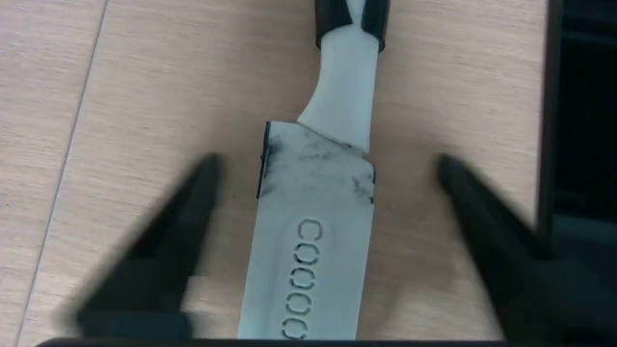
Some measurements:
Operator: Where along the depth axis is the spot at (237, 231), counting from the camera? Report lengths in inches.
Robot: Approximately 5.5 in.
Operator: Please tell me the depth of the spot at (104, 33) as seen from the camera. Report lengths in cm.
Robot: Looks like 15.6 cm.
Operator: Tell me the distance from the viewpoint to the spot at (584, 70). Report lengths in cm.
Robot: 14.8 cm, roughly.
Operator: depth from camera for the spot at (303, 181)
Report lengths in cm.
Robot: It's about 12.2 cm away.
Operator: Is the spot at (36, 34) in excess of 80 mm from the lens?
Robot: yes
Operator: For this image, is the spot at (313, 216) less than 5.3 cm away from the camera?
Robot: no
